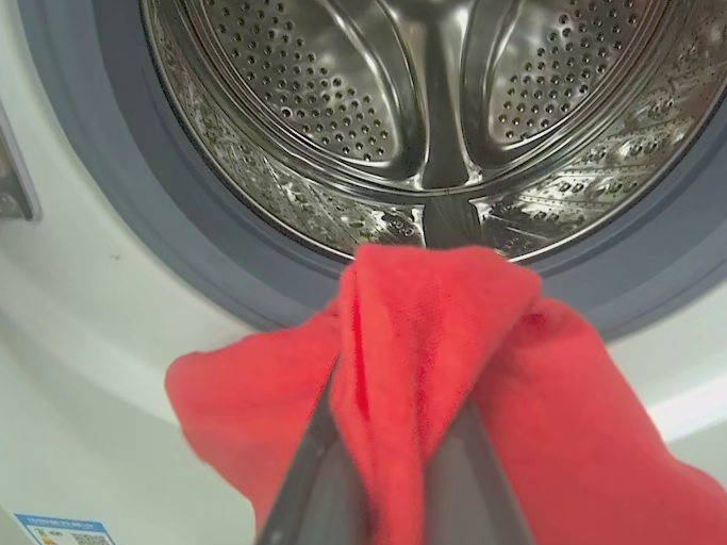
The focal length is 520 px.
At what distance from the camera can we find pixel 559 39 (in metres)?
0.556

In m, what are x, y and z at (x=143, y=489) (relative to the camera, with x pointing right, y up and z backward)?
(-0.156, -0.154, -0.376)

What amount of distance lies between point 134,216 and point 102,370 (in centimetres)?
10.5

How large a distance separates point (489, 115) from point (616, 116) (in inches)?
5.46

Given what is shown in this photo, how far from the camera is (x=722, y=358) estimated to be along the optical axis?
0.935ft

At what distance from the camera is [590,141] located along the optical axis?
574 millimetres

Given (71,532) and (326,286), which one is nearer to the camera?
(326,286)

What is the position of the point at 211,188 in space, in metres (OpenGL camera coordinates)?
(-0.091, 0.050, -0.327)

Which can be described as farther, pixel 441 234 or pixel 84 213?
pixel 441 234

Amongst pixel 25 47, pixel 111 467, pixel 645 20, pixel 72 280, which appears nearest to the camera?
pixel 25 47

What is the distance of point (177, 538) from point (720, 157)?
0.459 meters

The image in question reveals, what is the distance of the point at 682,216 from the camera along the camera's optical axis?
26.6 centimetres

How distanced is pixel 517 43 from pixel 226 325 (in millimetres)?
447

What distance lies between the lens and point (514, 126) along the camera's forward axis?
60.7 cm

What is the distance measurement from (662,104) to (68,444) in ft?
1.899

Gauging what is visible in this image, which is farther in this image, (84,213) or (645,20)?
(645,20)

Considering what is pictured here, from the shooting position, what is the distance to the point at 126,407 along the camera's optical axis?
318 millimetres

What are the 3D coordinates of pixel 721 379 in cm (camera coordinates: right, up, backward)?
(21.0, -6.3, -28.9)

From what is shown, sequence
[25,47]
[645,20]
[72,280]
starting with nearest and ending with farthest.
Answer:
1. [25,47]
2. [72,280]
3. [645,20]

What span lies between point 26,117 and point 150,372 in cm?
15.4

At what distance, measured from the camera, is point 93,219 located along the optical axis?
26.4 cm

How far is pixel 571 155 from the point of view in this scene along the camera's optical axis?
58.5cm

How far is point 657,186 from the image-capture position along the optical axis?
0.296 meters
